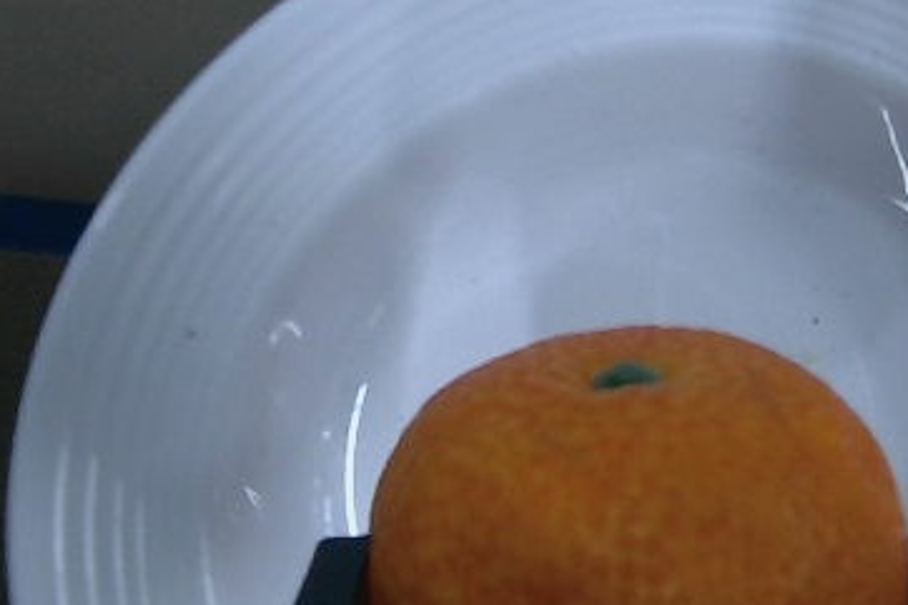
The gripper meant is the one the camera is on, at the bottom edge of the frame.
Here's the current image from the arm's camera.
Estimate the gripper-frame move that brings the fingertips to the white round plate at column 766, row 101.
right: 2.7 centimeters, up: 6.5 centimeters and forward: 5.4 centimeters

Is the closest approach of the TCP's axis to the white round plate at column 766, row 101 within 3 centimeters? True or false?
false

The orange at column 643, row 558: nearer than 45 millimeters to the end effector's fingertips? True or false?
true

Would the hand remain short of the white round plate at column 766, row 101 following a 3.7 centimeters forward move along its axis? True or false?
true

